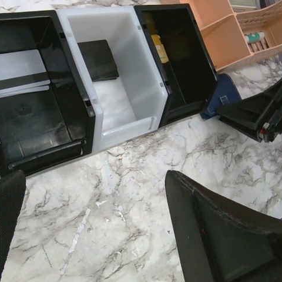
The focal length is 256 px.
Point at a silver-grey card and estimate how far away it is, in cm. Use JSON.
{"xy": [10, 70], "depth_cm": 34.2}
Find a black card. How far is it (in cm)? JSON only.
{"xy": [99, 59], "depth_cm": 40.4}
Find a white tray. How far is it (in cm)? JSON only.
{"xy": [138, 64], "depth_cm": 38.1}
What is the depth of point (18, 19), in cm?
28.9
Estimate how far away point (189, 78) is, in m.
0.46
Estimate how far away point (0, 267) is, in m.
0.11
